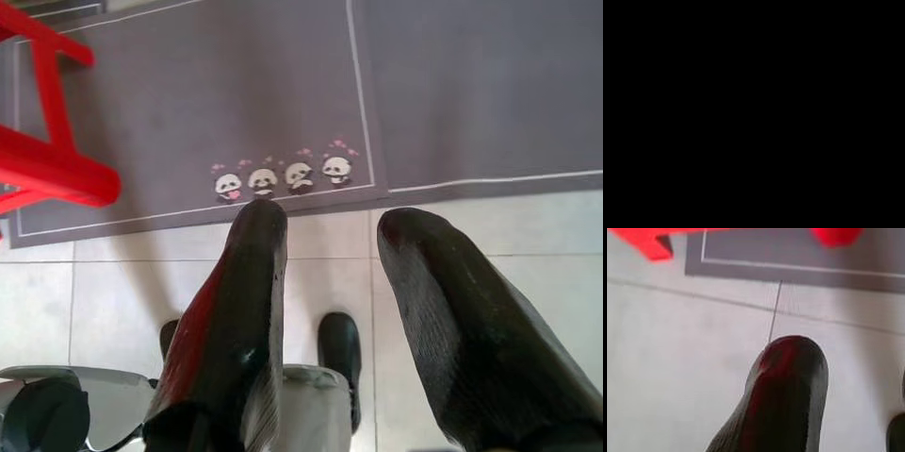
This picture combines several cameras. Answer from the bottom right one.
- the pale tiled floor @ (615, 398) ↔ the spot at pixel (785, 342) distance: 70.8 cm
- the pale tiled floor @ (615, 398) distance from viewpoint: 76.4 cm
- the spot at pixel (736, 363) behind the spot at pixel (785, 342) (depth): 61.2 cm
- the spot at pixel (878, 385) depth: 64.5 cm
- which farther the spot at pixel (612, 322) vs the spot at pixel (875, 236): the spot at pixel (612, 322)
